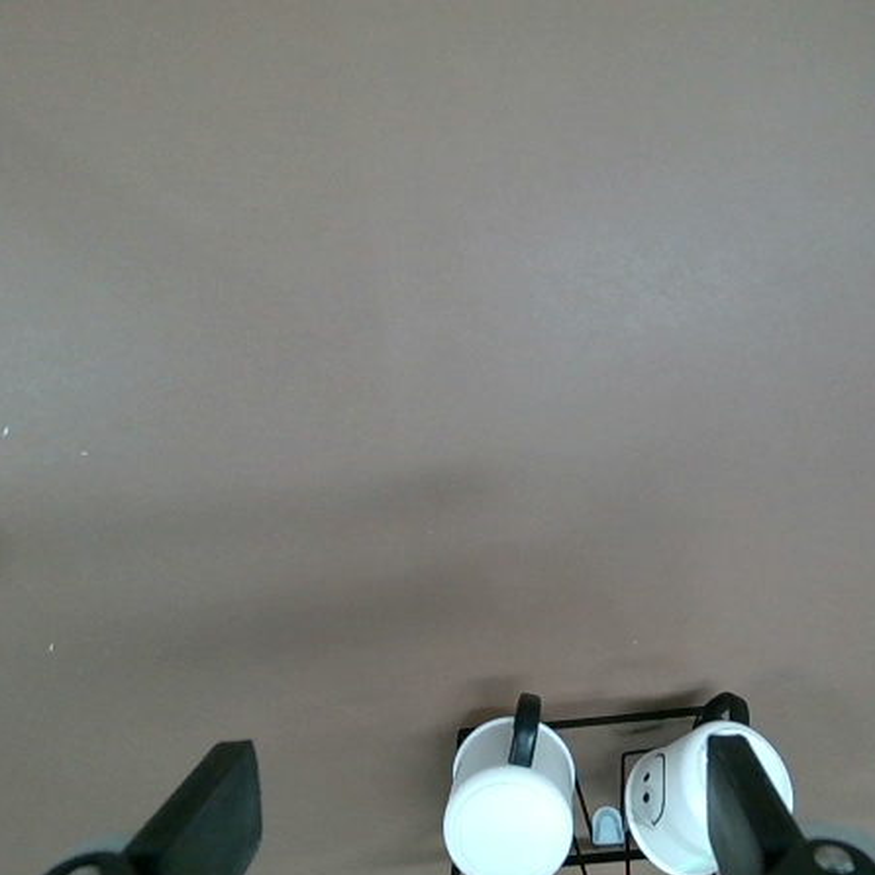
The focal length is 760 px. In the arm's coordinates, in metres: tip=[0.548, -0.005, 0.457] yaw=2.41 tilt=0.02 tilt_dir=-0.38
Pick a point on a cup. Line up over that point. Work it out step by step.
Cup: at (511, 805)
Where the gripper would land: (526, 478)
Error right in the picture ≈ -0.011 m
Error up in the picture ≈ -0.200 m
Picture right, in the arm's axes = (cos(yaw), sin(yaw)) = (cos(2.41), sin(2.41)) = (-0.744, 0.668)
Picture up, in the arm's axes = (-sin(yaw), cos(yaw)) = (-0.668, -0.744)
Move = error right × picture right + error up × picture up = -0.011 × (-0.744, 0.668) + (-0.200) × (-0.668, -0.744) = (0.142, 0.141) m
Goal = tip + move = (0.548, -0.005) + (0.142, 0.141) = (0.690, 0.136) m
Distance to move = √(0.142² + 0.141²) = 0.200 m
Lined up to begin with (within 0.02 m)? 0.200 ≥ 0.02, so no
